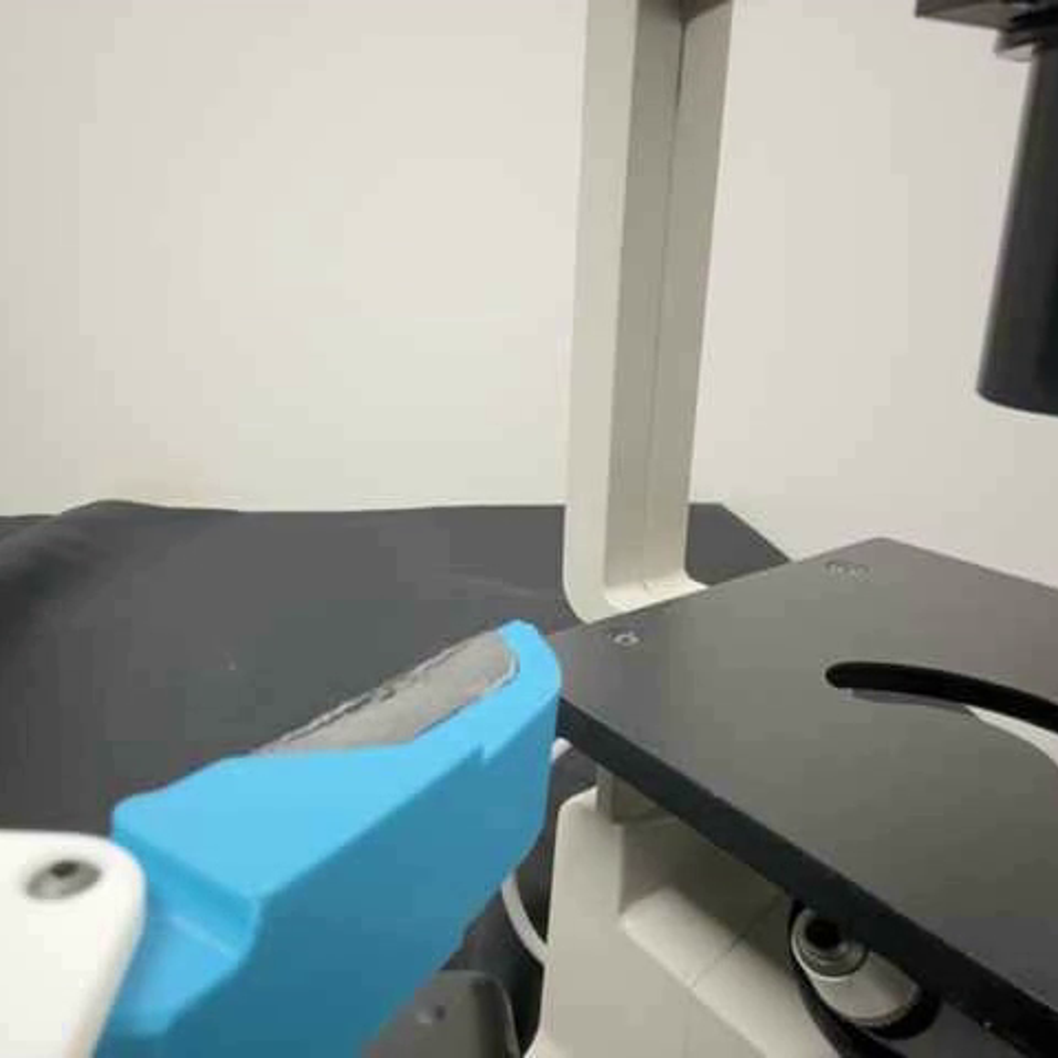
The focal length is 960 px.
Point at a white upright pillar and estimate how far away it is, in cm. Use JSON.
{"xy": [635, 307], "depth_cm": 31.1}
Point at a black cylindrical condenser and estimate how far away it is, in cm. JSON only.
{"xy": [1056, 219], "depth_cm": 19.4}
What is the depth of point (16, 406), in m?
1.04
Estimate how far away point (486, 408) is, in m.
1.01
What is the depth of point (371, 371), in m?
1.00
